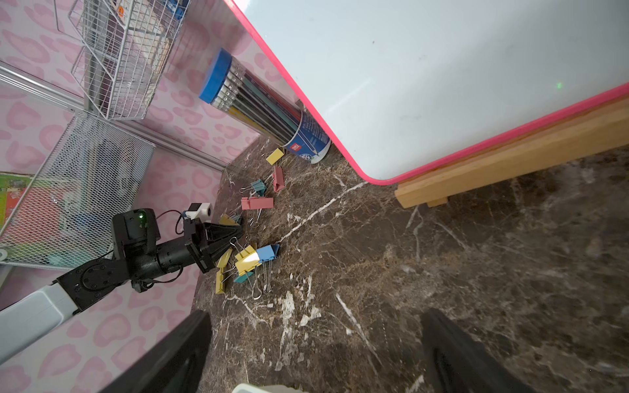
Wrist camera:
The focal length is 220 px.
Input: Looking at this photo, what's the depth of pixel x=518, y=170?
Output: roughly 0.147 metres
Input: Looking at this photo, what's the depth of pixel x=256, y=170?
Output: roughly 0.598 metres
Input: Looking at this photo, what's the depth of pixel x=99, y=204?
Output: roughly 0.539 metres
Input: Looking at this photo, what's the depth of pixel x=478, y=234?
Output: roughly 0.193 metres
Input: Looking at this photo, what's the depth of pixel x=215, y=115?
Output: roughly 0.659 metres
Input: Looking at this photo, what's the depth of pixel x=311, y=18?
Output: roughly 0.146 metres
